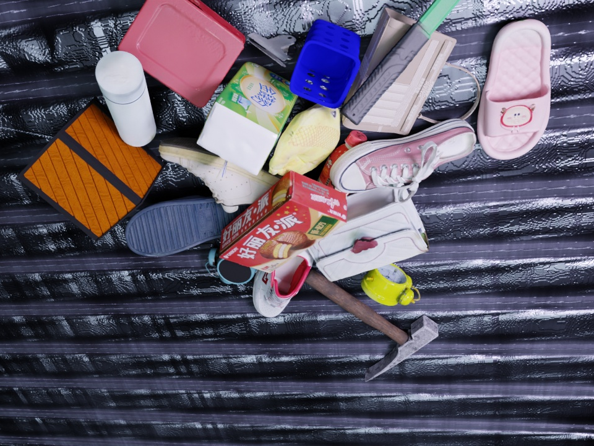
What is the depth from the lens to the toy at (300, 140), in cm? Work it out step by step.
Opposite edges: (331, 108), (280, 175)
Physical span across the line of sight ≈ 13.6 cm
Span in the image = √((331 − 280)² + (175 − 108)²) = 84 px
Focal length ≈ 570 px
Distance = focal length × physical span / span in the image = 570 × 13.6 / 84 = 92.3 cm
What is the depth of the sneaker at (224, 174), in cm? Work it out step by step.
Opposite edges: (158, 147), (263, 194)
Physical span across the line of sight ≈ 20.2 cm
Span in the image = √((263 − 158)² + (194 − 147)²) = 115 px
Distance = focal length × physical span / span in the image = 570 × 20.2 / 115 = 100.1 cm
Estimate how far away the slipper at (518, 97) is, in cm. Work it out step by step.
Opposite edges: (520, 21), (510, 159)
Physical span across the line of sight ≈ 21.2 cm
Span in the image = √((520 − 510)² + (159 − 21)²) = 138 px
Distance = focal length × physical span / span in the image = 570 × 21.2 / 138 = 87.6 cm
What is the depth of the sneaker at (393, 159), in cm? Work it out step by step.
Opposite edges: (330, 179), (476, 140)
Physical span across the line of sight ≈ 24.2 cm
Span in the image = √((476 − 330)² + (179 − 140)²) = 151 px
Distance = focal length × physical span / span in the image = 570 × 24.2 / 151 = 91.4 cm
